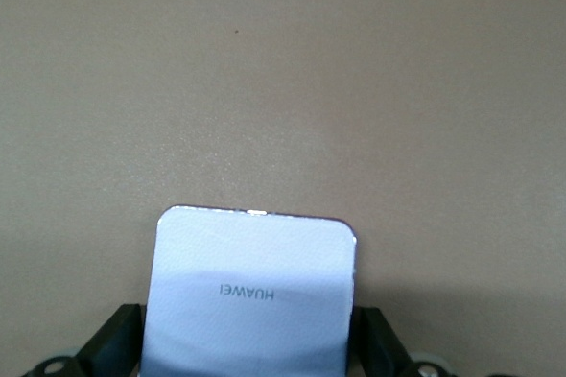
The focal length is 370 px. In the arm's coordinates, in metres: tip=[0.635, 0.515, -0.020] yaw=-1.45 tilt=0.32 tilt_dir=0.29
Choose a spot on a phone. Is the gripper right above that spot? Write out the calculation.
Phone: at (248, 305)
Spot straight below the gripper: (254, 316)
Error right in the picture ≈ 0.001 m
Error up in the picture ≈ 0.009 m
Picture right, in the arm's axes = (cos(yaw), sin(yaw)) = (cos(-1.45), sin(-1.45)) = (0.121, -0.993)
Picture up, in the arm's axes = (-sin(yaw), cos(yaw)) = (0.993, 0.121)
Move = error right × picture right + error up × picture up = 0.001 × (0.121, -0.993) + 0.009 × (0.993, 0.121) = (0.009, 0.000) m
New position = tip + move = (0.635, 0.515) + (0.009, 0.000) = (0.644, 0.515) m
Distance to move = √(0.009² + 0.000²) = 0.009 m
Lined up (within 0.02 m)? 0.009 < 0.02, so yes
